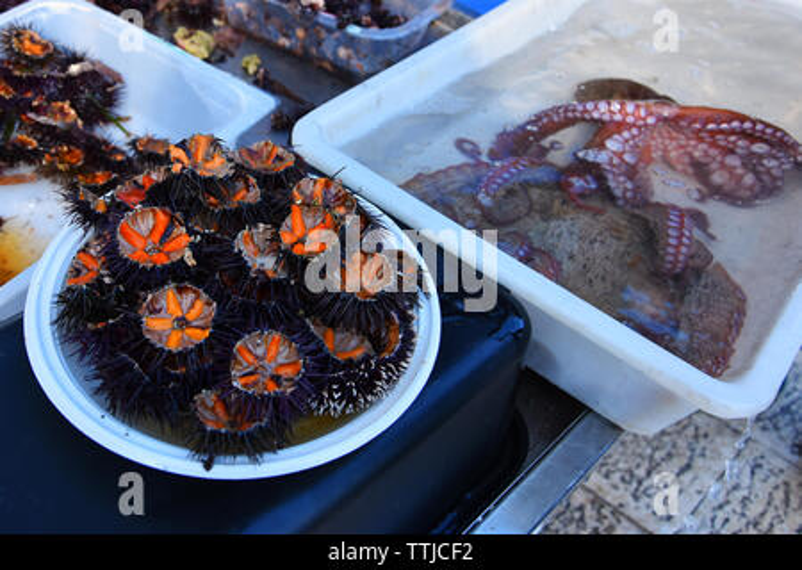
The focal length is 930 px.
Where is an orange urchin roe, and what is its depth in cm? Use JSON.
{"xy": [152, 237], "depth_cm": 55.6}
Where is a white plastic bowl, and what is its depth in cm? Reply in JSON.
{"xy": [171, 455], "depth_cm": 55.6}
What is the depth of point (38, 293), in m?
0.610
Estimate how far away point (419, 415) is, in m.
0.632
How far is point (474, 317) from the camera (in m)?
0.693
